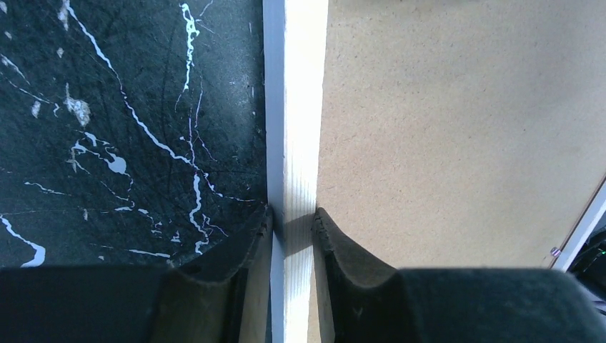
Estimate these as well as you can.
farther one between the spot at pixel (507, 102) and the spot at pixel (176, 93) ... the spot at pixel (507, 102)
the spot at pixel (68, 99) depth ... 3.8 inches
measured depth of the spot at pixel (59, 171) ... 4.1 inches
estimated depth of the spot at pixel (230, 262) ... 3.1 inches
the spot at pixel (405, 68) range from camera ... 5.4 inches
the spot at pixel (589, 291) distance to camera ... 14.8 inches
